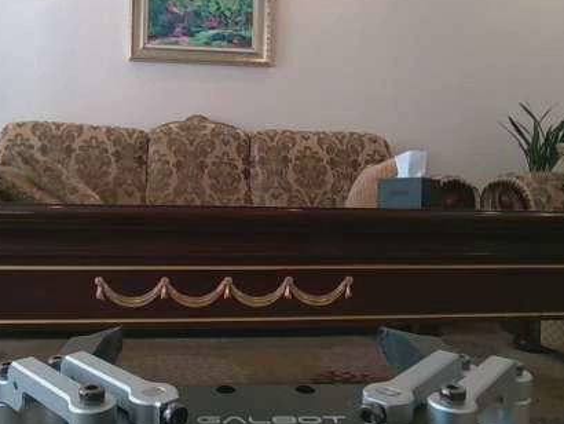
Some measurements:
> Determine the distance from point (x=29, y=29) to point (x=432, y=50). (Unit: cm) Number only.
232.5
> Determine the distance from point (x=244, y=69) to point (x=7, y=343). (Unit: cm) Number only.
193.4
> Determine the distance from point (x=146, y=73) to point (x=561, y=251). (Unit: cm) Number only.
244.2
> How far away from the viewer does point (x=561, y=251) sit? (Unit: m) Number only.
1.075
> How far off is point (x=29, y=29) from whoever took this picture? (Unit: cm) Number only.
282.7
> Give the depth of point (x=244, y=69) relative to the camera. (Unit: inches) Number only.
121.4
